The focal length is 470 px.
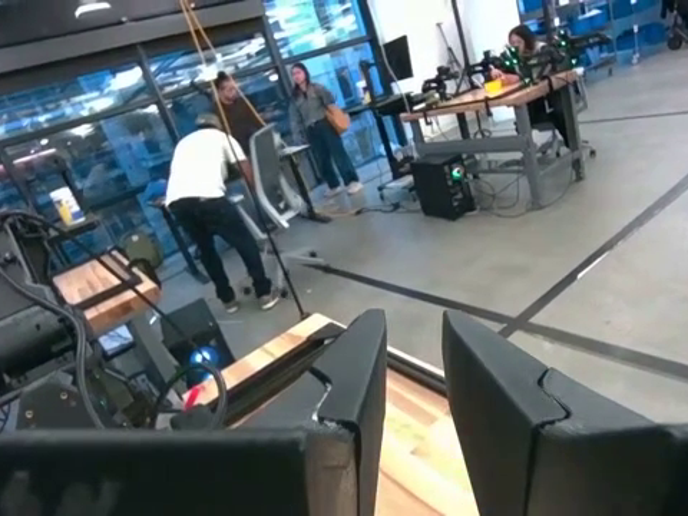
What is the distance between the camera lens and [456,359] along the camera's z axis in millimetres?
94

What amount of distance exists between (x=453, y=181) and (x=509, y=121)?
0.623m

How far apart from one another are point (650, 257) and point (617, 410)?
2.722 metres

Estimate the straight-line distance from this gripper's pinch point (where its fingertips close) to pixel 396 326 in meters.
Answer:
2.557

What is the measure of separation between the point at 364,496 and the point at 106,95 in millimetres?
5083

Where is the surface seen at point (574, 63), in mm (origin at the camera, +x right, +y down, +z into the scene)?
(1725, -1457, 3358)

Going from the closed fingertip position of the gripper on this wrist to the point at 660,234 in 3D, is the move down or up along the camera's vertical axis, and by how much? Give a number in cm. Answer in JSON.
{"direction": "up", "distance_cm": 14.9}

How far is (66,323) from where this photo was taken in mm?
410

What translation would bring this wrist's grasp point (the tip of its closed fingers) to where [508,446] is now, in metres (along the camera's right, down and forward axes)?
(0.006, 0.011, -0.039)

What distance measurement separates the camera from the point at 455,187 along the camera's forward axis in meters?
3.672

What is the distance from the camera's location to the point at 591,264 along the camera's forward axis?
242.1 centimetres

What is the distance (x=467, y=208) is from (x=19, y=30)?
397.2 centimetres

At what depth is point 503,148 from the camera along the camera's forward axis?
3343 mm

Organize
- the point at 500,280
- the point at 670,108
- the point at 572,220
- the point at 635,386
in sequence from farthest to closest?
1. the point at 670,108
2. the point at 572,220
3. the point at 500,280
4. the point at 635,386

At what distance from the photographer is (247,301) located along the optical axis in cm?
368.4

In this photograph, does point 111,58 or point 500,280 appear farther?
point 111,58

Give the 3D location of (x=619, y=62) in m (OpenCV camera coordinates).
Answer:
(3.554, -2.523, 5.717)

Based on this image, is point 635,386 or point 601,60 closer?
point 635,386

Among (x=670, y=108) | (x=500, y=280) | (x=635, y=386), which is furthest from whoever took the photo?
(x=670, y=108)

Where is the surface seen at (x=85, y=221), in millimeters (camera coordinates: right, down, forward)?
(-1733, -247, 3265)

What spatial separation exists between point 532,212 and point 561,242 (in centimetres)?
58.8

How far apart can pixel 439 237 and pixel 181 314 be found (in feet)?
6.452

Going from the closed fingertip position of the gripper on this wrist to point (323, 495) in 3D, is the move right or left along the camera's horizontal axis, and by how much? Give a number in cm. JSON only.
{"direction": "left", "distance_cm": 2.0}

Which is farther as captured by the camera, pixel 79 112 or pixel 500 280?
pixel 79 112

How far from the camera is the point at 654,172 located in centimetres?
323.8

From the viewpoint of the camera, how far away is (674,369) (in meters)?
1.617

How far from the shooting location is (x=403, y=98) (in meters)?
4.348
